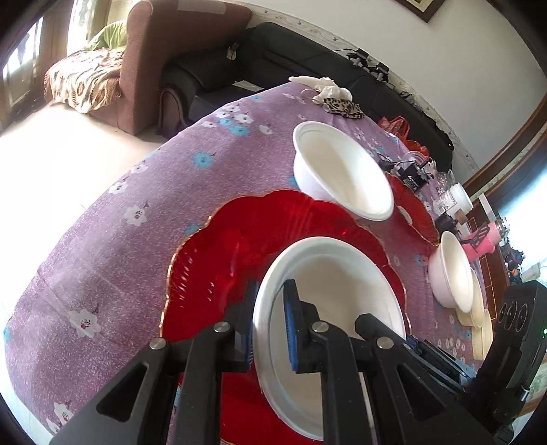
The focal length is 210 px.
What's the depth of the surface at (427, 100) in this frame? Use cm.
106.1
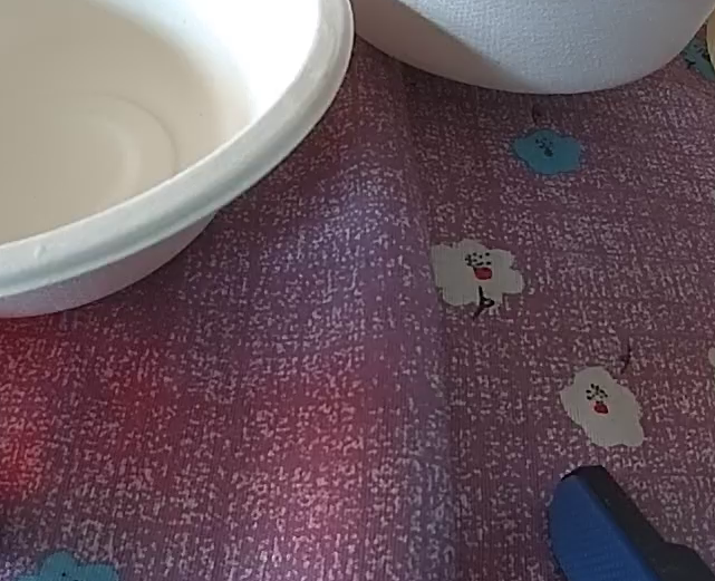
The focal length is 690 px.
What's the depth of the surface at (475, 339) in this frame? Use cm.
13.5
